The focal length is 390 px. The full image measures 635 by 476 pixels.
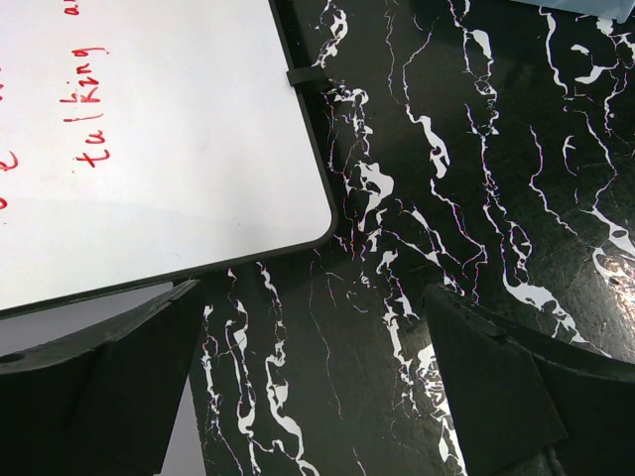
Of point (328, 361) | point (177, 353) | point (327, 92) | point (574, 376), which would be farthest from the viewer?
point (327, 92)

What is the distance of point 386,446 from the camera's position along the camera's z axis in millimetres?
294

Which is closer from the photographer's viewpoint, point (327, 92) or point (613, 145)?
point (613, 145)

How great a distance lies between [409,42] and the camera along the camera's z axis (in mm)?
313

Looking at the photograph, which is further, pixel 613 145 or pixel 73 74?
pixel 73 74

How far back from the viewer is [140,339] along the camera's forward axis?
0.097 m

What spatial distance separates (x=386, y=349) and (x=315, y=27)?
293 mm

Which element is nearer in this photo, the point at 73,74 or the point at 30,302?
the point at 30,302

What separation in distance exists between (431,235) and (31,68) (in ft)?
1.074

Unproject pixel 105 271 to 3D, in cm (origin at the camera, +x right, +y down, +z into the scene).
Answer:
(-14.2, 2.0, 25.6)

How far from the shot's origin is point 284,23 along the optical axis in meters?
0.371

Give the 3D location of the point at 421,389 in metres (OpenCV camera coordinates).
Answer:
(0.076, 0.110, 0.287)

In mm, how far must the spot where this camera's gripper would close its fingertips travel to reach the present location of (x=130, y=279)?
165

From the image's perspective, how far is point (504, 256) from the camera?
270mm

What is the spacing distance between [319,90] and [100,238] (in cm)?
21.5

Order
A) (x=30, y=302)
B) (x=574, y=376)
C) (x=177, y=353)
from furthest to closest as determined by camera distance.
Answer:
(x=30, y=302) → (x=177, y=353) → (x=574, y=376)

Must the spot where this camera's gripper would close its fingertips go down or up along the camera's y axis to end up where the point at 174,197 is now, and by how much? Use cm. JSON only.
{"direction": "up", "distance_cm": 5.1}

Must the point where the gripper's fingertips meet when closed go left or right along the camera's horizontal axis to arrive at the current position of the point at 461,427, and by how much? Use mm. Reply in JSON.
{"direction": "right", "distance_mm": 44}

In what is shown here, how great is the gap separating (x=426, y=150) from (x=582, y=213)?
115 millimetres

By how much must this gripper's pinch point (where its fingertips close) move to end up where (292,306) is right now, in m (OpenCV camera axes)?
(-0.022, 0.038, 0.191)

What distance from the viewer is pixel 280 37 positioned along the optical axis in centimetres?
33.5

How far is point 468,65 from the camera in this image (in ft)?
0.955

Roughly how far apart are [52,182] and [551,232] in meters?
0.344

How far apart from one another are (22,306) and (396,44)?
1.094ft

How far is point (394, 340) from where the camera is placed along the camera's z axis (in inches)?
11.76

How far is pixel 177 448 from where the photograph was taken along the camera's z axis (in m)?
0.374

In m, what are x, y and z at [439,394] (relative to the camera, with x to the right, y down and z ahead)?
(0.088, 0.112, 0.281)
